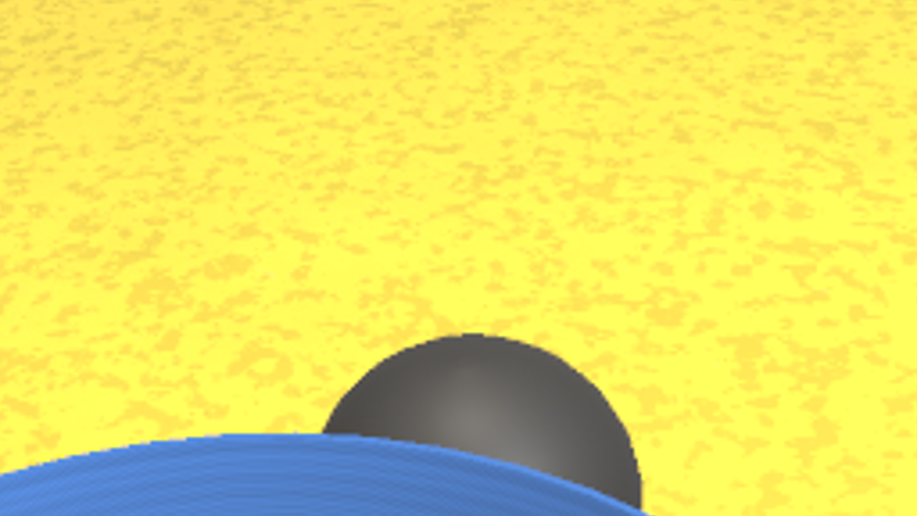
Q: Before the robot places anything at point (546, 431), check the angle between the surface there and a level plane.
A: 36 deg
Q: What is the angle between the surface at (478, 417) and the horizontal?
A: 23 deg
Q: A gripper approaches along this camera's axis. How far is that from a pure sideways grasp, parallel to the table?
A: 30 deg
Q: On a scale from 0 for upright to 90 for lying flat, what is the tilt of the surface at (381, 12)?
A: 90 deg
